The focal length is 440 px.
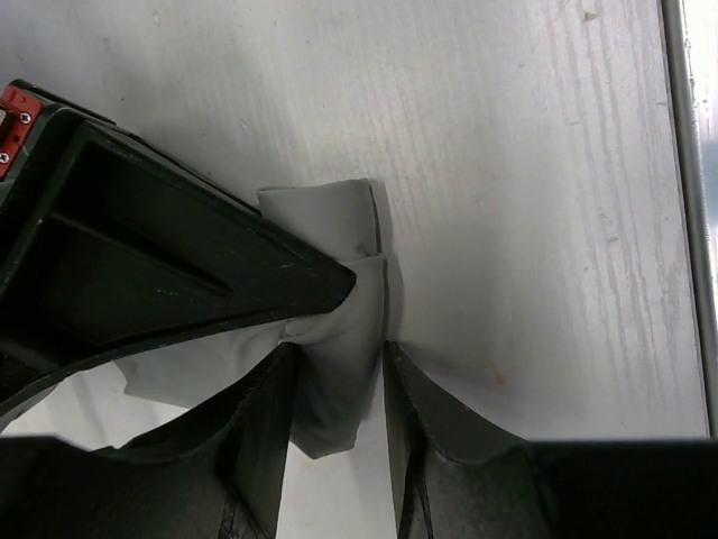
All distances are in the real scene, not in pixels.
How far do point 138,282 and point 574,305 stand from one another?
12.4 centimetres

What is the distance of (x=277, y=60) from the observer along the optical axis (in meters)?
0.14

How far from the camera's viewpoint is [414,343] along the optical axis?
0.486 feet

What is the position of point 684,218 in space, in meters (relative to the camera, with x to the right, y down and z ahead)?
(0.084, -0.014, 0.114)

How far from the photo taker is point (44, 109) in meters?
0.09

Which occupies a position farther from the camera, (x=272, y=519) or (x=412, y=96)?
(x=412, y=96)

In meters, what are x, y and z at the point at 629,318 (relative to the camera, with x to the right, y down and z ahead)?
(0.075, 0.013, 0.124)

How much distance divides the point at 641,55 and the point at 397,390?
0.10 meters

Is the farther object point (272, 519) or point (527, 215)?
point (527, 215)

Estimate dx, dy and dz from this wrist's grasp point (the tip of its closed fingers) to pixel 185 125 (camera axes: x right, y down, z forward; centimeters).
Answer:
(-5.8, -7.8, 1.0)

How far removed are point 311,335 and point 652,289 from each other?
0.10 m

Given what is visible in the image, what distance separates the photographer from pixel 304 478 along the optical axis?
0.584 feet

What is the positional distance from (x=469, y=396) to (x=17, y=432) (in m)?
0.25

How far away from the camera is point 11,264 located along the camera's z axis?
4.06 inches

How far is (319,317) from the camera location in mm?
138

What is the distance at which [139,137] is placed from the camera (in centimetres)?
16.6

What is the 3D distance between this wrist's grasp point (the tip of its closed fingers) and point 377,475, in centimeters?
5.7

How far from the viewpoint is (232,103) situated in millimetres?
150

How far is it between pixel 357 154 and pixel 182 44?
7.6cm

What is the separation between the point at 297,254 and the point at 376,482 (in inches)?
3.84

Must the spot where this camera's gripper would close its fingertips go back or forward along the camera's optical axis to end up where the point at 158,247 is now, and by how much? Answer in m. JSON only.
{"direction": "back", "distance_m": 0.030}

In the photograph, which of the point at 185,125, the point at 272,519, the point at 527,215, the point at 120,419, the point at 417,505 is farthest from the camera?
the point at 120,419

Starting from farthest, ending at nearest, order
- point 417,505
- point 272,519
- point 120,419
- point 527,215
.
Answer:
point 120,419
point 527,215
point 272,519
point 417,505

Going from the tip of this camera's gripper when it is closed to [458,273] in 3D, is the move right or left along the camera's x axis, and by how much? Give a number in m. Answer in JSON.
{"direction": "right", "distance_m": 0.037}

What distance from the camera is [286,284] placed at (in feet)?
0.42

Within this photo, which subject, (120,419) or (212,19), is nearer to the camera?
(212,19)

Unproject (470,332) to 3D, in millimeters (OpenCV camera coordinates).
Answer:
(34, 19, 141)
